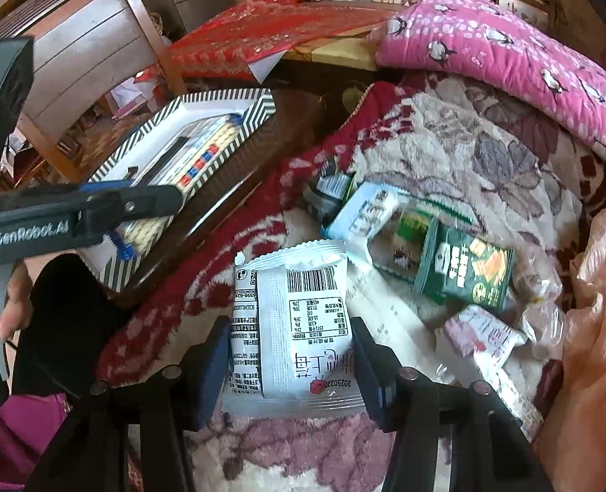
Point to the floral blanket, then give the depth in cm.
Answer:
(441, 139), 27.7 cm

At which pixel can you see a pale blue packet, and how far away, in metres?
[366,215], 0.196 metres

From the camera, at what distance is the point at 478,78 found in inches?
10.25

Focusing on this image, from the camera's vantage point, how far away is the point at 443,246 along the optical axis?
6.51 inches

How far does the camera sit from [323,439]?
148mm

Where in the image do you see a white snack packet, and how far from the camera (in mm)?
(292,326), 105 mm

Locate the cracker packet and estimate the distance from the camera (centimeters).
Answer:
(211, 141), 15.6 centimeters

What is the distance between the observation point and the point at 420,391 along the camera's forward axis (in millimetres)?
65

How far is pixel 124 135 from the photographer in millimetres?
756

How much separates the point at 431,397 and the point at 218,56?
93.8 cm

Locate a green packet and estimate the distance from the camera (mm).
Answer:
(466,275), 161 mm

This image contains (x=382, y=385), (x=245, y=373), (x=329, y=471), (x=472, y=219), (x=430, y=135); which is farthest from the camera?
(x=430, y=135)

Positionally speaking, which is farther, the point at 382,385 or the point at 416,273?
the point at 416,273

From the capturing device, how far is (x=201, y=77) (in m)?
0.86

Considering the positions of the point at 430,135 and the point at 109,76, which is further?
the point at 109,76

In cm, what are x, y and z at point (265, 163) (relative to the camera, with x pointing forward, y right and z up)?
(30.3, -4.5, 10.0)

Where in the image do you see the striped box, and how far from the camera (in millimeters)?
(258,115), 324 millimeters

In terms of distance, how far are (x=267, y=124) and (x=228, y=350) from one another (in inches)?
12.81

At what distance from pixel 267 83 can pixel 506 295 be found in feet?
2.55

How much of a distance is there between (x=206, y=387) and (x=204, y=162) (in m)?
0.14

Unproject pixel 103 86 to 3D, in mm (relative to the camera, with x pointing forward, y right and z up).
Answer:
(352, -413, 345)

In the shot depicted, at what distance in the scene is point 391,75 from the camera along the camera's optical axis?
1.383 ft

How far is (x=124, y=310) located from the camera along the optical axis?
0.24 meters
